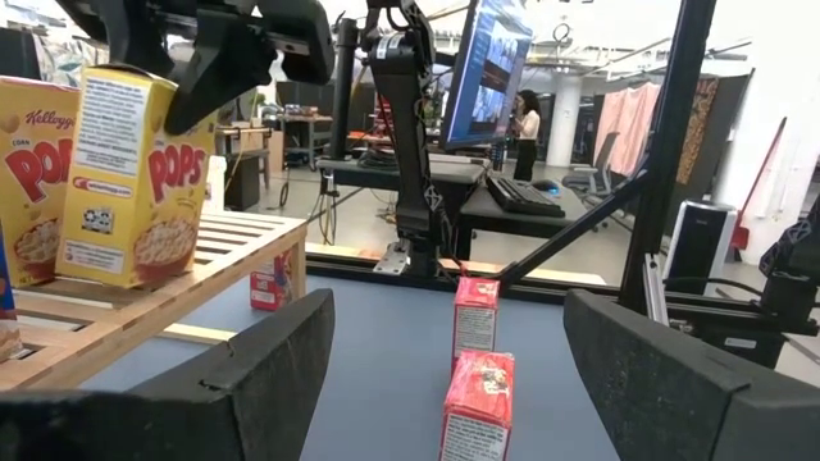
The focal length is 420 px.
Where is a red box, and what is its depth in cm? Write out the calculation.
Position in the image: (477, 429)
Edge pixels: (444, 404), (512, 411)
Apparent size = √((512 - 444)² + (411 - 404)²) = 68 px
True size ≈ 4.2 cm
Depth = focal length · true size / apparent size = 420 · 4.2 / 68 = 25.9 cm
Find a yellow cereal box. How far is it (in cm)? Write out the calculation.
Position in the image: (135, 196)
Edge pixels: (123, 286), (153, 77)
Apparent size = √((153 - 123)² + (286 - 77)²) = 211 px
True size ≈ 12.1 cm
Depth = focal length · true size / apparent size = 420 · 12.1 / 211 = 24.1 cm
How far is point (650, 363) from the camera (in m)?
0.074
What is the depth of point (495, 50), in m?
1.097
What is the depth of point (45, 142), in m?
0.258
